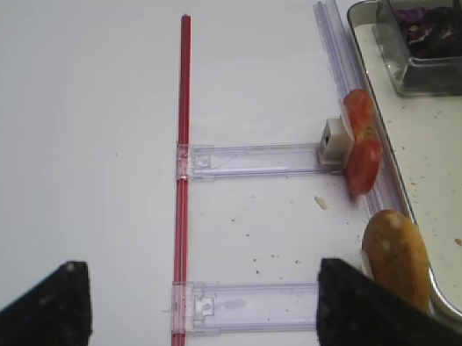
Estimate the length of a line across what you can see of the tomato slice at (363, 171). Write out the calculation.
True span ≈ 4.3 cm
Edge pixels: (363, 140), (363, 194)
Span in the image = 194 - 140 = 54 px
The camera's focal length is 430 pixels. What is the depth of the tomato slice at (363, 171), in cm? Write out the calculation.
Depth = focal length · true span / span in the image = 430 · 4.3 / 54 = 34.2 cm
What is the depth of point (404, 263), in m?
0.262
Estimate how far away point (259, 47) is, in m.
0.482
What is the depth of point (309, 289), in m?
0.330
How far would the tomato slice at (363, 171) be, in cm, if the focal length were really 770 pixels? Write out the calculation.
Depth = focal length · true span / span in the image = 770 · 4.3 / 54 = 61.3 cm
